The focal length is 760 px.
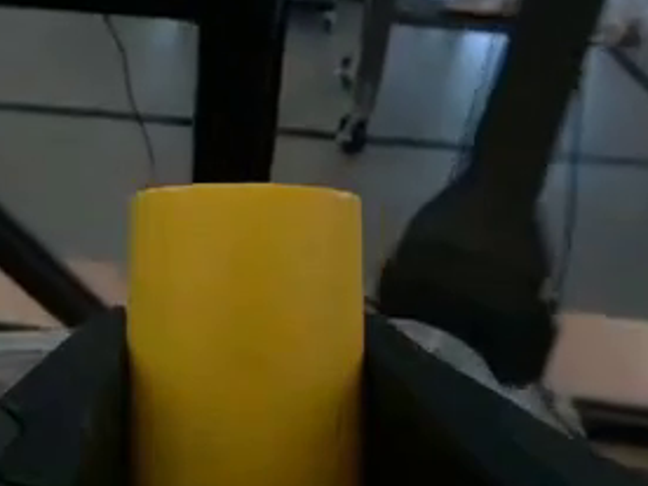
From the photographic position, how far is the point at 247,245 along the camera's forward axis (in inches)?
3.33

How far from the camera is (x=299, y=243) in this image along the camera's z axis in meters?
0.09

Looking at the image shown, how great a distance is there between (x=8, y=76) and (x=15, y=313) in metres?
2.26

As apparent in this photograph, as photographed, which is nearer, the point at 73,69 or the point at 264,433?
the point at 264,433

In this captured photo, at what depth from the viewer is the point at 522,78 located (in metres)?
0.40

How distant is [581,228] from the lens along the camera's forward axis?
86.13 inches

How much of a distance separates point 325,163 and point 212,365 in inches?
88.09

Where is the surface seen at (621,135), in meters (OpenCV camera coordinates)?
(0.948, -0.360, 2.735)

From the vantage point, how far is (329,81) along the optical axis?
2.84 meters

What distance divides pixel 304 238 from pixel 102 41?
3012 mm

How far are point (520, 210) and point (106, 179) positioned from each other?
173.6cm

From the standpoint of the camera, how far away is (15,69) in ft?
8.35

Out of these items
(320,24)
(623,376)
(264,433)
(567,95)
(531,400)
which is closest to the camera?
(264,433)

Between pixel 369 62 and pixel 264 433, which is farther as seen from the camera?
pixel 369 62

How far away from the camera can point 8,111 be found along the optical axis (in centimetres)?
228.3

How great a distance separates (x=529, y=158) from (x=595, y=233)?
187.3cm

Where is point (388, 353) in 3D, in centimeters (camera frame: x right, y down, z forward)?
(0.7, 1.3, 9.4)

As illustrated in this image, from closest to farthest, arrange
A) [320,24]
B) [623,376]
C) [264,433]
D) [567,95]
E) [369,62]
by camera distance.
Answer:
[264,433] < [567,95] < [623,376] < [369,62] < [320,24]

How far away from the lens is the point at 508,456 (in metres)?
0.07

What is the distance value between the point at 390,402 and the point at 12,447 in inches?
1.62

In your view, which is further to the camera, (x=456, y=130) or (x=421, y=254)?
(x=456, y=130)

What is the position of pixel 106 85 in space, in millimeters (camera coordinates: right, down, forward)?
(-739, -539, 2500)

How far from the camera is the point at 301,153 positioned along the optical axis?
234.9 cm
